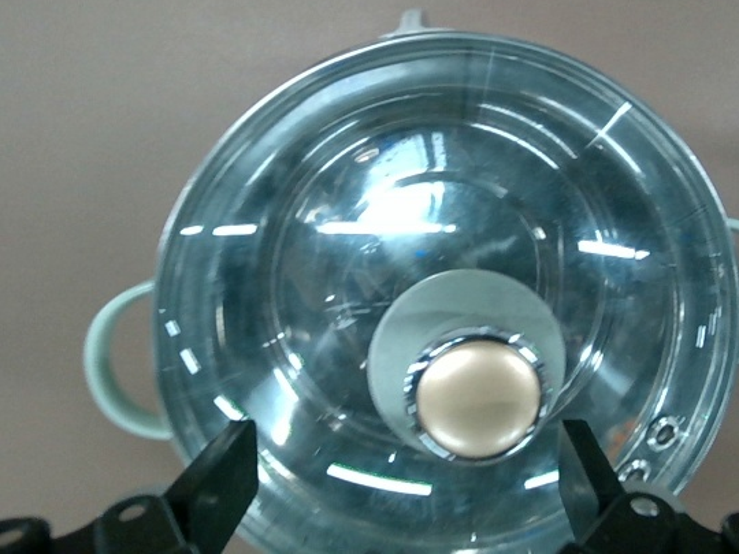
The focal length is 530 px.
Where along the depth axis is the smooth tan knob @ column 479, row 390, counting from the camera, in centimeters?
approx. 15.8 centimeters

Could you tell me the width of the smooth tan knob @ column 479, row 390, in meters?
approx. 0.036 meters

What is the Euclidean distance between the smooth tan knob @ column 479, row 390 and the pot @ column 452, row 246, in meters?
approx. 0.063 meters

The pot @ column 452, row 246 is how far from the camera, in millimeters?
approx. 204 millimeters

